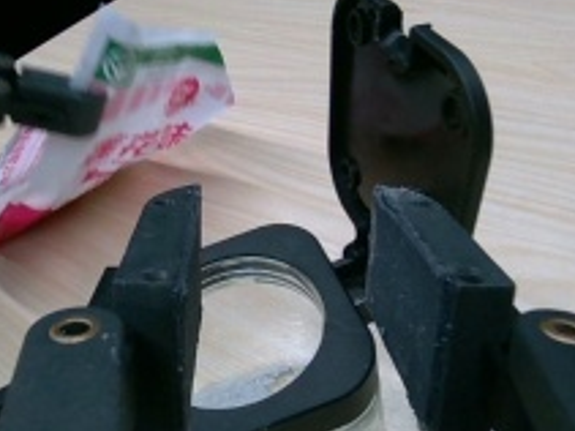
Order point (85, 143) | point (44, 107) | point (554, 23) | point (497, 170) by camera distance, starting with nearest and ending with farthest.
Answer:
point (44, 107) < point (85, 143) < point (497, 170) < point (554, 23)

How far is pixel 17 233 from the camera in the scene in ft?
1.168

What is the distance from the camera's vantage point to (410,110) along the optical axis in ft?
0.472

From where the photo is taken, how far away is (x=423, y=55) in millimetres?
130

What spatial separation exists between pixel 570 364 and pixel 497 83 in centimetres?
36.2

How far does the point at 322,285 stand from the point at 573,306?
0.447 feet

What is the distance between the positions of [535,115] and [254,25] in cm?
26.3

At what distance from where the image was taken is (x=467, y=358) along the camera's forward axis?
0.077 meters

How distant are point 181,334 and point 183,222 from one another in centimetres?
2.2

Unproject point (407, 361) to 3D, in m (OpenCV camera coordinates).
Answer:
(0.017, 0.021, 0.088)

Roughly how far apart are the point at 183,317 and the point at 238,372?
7.88 inches

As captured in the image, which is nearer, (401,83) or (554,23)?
(401,83)

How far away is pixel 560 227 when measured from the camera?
0.298 m

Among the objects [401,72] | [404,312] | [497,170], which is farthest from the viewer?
[497,170]

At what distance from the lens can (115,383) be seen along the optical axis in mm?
60

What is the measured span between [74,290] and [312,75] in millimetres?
236

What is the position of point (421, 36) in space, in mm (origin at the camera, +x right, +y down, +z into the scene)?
(28, -38, 128)

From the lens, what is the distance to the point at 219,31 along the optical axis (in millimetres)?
531

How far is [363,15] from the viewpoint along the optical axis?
0.152 metres

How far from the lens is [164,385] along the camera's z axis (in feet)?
0.242

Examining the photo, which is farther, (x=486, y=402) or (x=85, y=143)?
(x=85, y=143)

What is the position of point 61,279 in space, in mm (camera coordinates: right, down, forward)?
(-129, 37, 328)

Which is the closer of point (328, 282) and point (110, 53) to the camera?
point (328, 282)
